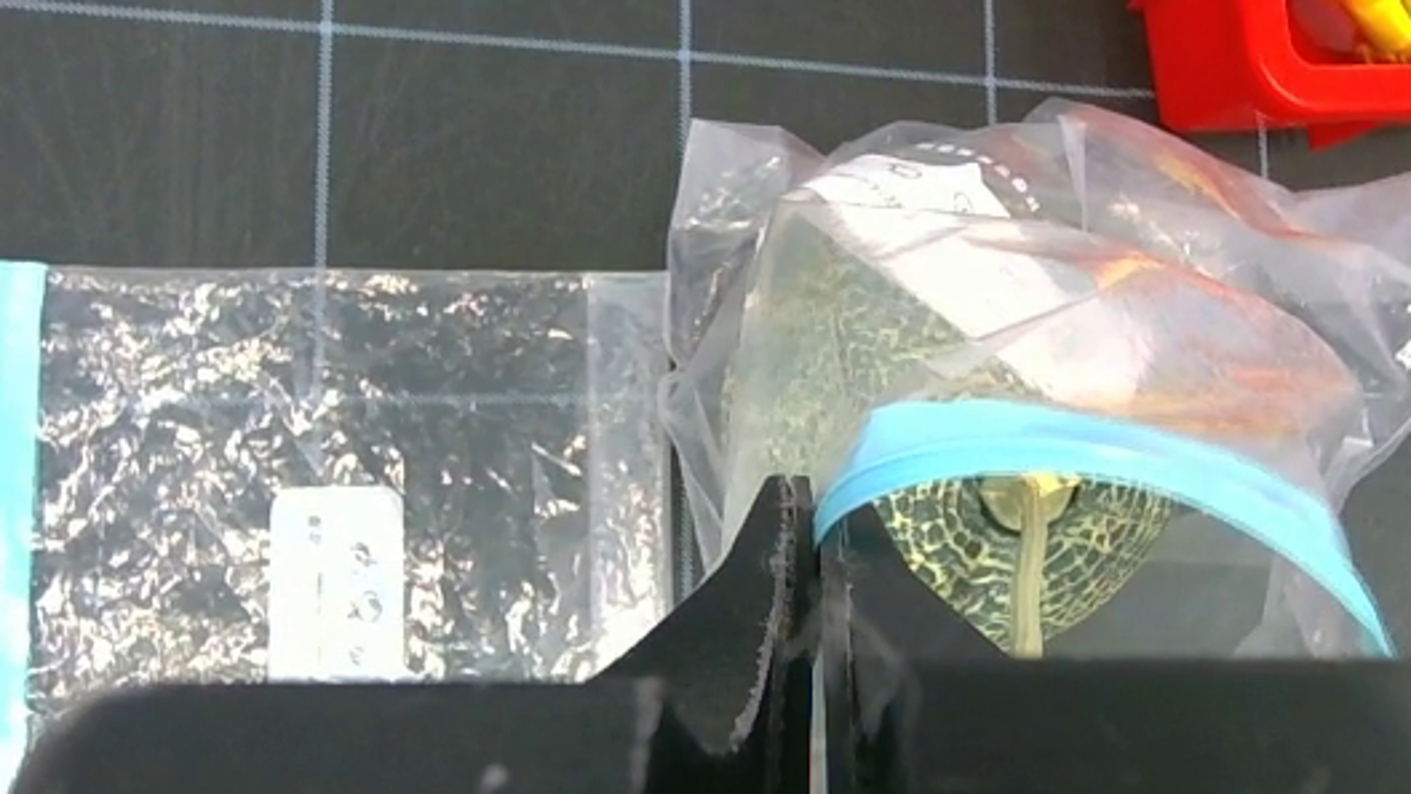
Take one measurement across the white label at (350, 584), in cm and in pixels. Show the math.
Actual span ≈ 3.4 cm
Edge pixels: (271, 584), (402, 584)
Span in pixels = 402 - 271 = 131 px
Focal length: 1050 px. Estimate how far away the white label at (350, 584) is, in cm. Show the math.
Depth = focal length * actual span / span in pixels = 1050 * 3.4 / 131 = 27.3 cm
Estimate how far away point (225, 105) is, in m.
0.293
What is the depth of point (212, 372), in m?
0.286
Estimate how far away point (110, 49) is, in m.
0.285
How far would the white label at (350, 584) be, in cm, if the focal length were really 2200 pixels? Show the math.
Depth = focal length * actual span / span in pixels = 2200 * 3.4 / 131 = 57.1 cm
